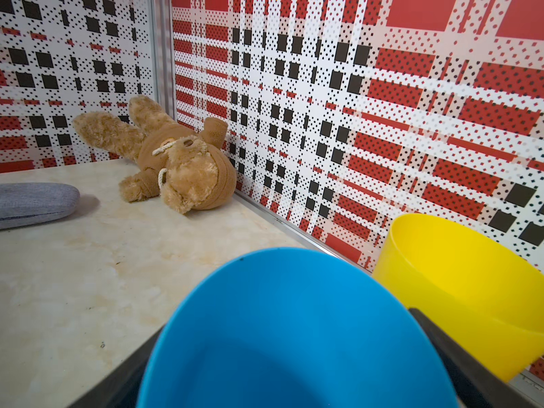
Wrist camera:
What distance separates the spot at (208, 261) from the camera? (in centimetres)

about 32.2 centimetres

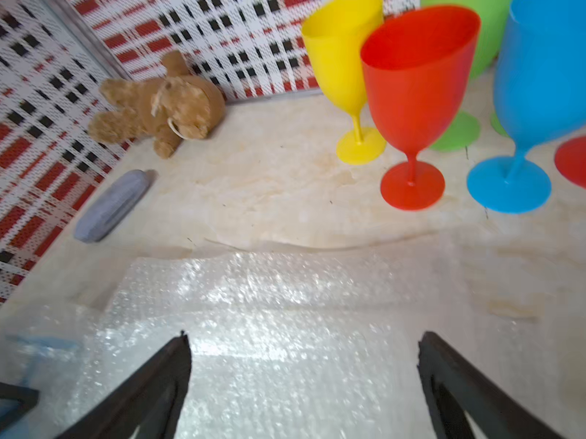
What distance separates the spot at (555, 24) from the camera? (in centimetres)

about 17.6 centimetres

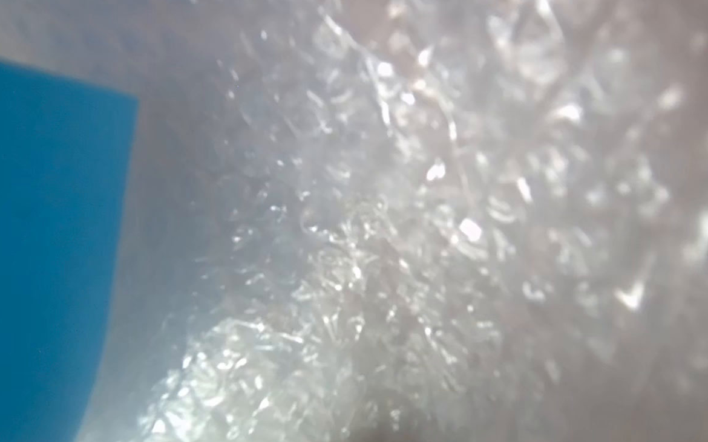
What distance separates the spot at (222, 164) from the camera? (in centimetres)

about 9.6 centimetres

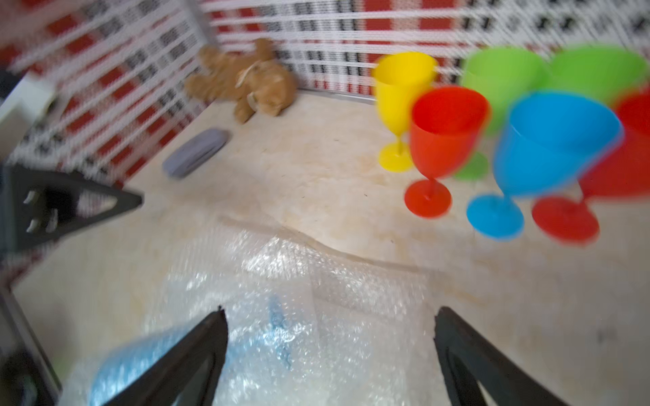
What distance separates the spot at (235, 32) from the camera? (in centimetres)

about 67.0 centimetres

